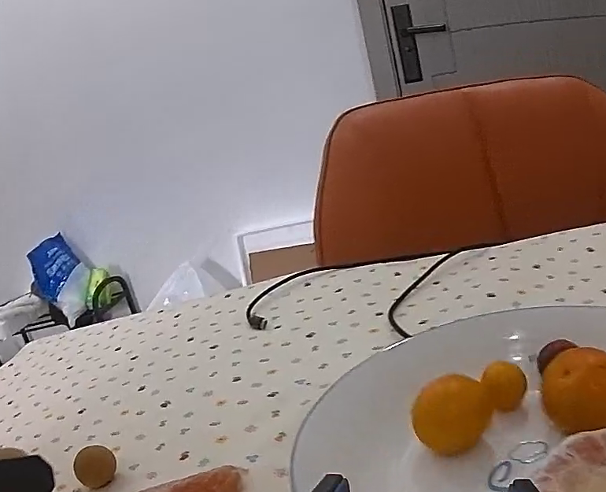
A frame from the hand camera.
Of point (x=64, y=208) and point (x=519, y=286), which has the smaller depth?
Between point (x=519, y=286) and point (x=64, y=208), the nearer to the camera turns out to be point (x=519, y=286).

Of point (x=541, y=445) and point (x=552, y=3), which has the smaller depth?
Between point (x=552, y=3) and point (x=541, y=445), the nearer to the camera turns out to be point (x=541, y=445).

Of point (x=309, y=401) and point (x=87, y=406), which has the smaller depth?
Between point (x=87, y=406) and point (x=309, y=401), the nearer to the camera turns out to be point (x=309, y=401).

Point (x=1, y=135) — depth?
The camera depth at point (x=1, y=135) is 205.9 centimeters.

